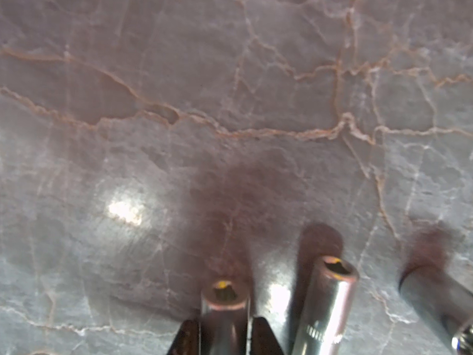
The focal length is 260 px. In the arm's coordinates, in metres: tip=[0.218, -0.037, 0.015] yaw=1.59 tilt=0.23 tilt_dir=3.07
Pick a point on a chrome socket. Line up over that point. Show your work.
Chrome socket: pixel (223, 339)
Spot straight below the gripper: (225, 331)
Gap right in the picture ≈ -0.001 m
Gap up in the picture ≈ 0.004 m
Picture right, in the arm's axes = (cos(yaw), sin(yaw)) = (cos(1.59), sin(1.59)) = (-0.019, 1.000)
Picture up, in the arm's axes = (-sin(yaw), cos(yaw)) = (-1.000, -0.019)
Move = gap right × picture right + gap up × picture up = -0.001 × (-0.019, 1.000) + 0.004 × (-1.000, -0.019) = (-0.004, -0.001) m
New position = tip + move = (0.218, -0.037) + (-0.004, -0.001) = (0.214, -0.038) m
Distance to move = √((-0.004)² + (-0.001)²) = 0.004 m
Lined up before moving (within 0.02 m)? 0.004 < 0.02, so yes
